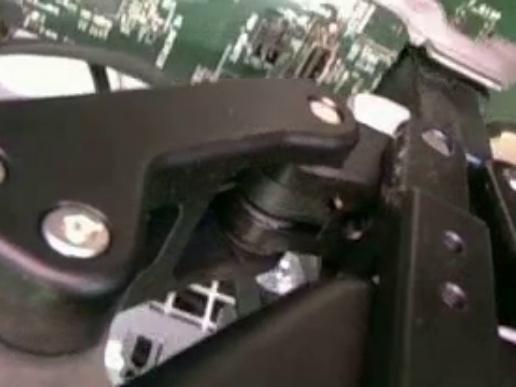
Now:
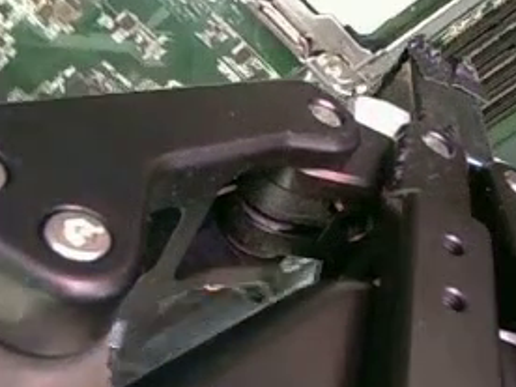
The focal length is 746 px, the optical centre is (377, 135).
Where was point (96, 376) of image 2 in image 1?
on the gripper
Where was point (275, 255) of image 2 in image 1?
on the gripper
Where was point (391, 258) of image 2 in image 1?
on the gripper
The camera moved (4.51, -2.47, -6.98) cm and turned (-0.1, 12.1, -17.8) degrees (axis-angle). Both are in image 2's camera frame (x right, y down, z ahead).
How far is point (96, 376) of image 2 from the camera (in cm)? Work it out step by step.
Same point in image 1: it moves with the camera, so can't triangulate
Estimated depth ≈ 6.9 cm
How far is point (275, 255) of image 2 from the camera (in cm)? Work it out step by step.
Same point in image 1: it moves with the camera, so can't triangulate
Estimated depth ≈ 10.8 cm
